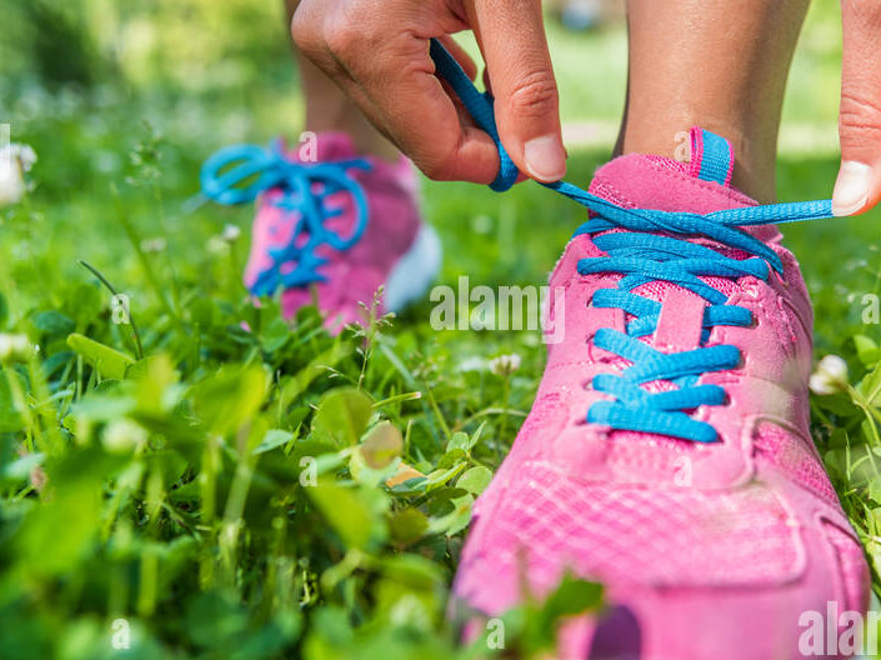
Going straight from the pink running shoe near 677,464 to the shoe tongue near 675,179 covers 0.103 meters.
Point 705,133 sits 0.435 meters from the camera.
Straight-line distance, point 652,334 to point 705,133: 0.069 meters.
Of the two, the pink running shoe near 677,464 and the shoe tongue near 675,179, the farther is the shoe tongue.
The distance from the camera to point 652,334 is 0.410 meters.
